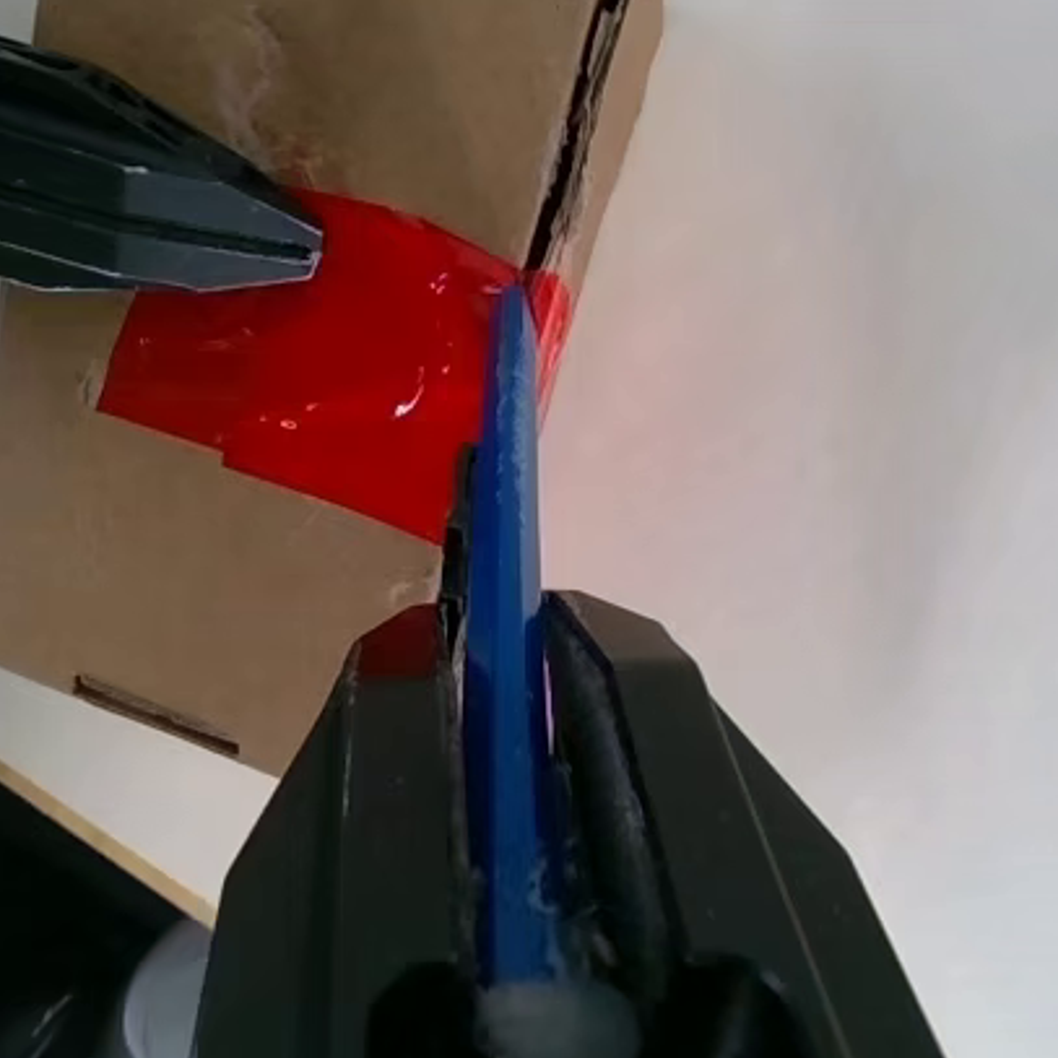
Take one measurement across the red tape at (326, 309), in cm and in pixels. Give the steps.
True size: about 4.5 cm
Endpoints: (265, 477), (365, 204)
Size in pixels = sqrt((365 - 265)^2 + (477 - 204)^2) = 291 px
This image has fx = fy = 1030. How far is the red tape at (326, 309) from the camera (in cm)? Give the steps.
Depth = focal length * true size / size in pixels = 1030 * 4.5 / 291 = 15.9 cm
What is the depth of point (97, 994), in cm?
37.3
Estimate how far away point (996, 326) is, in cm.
19.7
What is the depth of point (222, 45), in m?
0.155
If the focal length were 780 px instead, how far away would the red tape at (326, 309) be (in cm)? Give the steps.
Depth = focal length * true size / size in pixels = 780 * 4.5 / 291 = 12.1 cm
